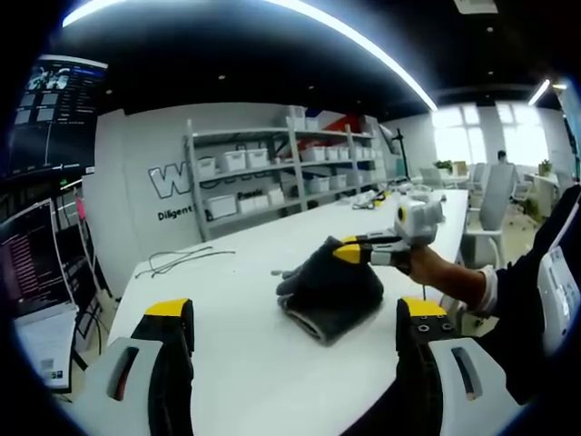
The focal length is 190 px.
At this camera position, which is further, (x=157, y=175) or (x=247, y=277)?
(x=157, y=175)

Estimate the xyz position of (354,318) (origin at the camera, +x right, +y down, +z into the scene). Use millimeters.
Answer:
(113, 188, 311)

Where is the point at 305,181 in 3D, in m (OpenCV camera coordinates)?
(0.221, -0.686, 3.659)

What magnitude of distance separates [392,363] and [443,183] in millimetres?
3208

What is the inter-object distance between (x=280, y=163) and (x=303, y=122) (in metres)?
0.89

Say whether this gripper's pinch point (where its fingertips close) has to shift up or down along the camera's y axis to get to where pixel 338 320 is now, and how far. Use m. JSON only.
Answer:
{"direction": "down", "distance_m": 0.132}

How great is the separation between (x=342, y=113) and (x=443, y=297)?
5.22 m

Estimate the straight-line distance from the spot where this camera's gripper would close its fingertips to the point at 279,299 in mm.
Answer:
334

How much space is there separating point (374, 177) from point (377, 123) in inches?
79.39

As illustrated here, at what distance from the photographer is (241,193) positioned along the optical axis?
9.872ft

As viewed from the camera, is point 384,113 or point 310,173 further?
point 384,113

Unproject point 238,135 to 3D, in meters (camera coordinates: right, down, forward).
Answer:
(-0.795, -1.160, 2.512)

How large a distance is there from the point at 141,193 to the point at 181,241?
927mm

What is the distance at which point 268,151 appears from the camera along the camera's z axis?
3.24m

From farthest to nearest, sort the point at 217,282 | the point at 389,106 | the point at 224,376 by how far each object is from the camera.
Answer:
1. the point at 389,106
2. the point at 217,282
3. the point at 224,376

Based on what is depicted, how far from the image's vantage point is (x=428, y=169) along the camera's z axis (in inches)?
96.96

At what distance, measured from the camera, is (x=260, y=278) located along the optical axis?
58.1 cm

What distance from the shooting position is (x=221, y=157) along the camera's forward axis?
7.435 feet

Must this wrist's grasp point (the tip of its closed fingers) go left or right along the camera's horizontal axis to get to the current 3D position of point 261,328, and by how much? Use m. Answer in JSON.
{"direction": "left", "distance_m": 0.064}

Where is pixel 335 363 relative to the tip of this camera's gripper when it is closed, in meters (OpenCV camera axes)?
(0.068, 0.179, 0.109)

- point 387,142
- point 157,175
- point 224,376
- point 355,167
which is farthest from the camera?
point 355,167

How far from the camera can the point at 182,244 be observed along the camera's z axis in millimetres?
2457

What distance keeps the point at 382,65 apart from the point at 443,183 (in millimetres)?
2318

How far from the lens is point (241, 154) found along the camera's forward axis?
2.29m

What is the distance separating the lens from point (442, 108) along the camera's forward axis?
3.81 m

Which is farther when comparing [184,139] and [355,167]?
[355,167]

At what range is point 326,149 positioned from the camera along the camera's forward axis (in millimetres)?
3325
